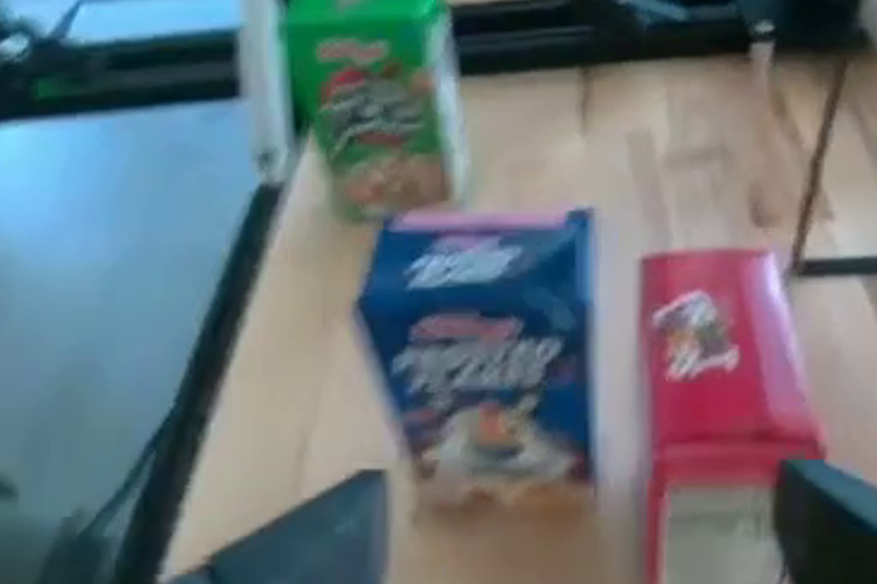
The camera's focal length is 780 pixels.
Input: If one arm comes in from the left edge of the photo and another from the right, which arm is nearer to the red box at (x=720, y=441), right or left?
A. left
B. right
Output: B. right
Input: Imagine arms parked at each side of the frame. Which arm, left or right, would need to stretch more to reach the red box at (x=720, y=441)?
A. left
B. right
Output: A. left
